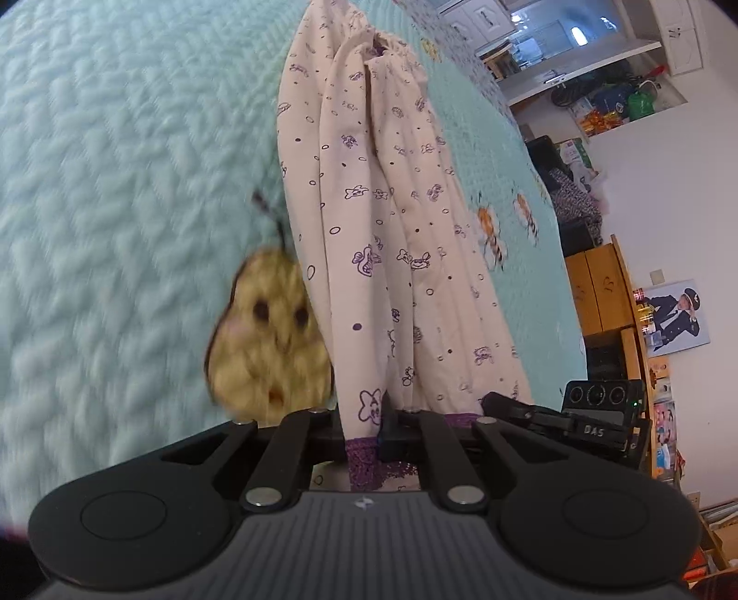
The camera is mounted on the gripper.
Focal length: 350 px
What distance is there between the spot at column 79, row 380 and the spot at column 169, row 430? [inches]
1.6 in
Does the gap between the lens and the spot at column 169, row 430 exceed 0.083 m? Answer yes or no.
Yes
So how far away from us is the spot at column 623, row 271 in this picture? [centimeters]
122.5 cm
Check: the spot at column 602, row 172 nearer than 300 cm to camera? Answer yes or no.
Yes
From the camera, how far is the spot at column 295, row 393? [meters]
0.156 m
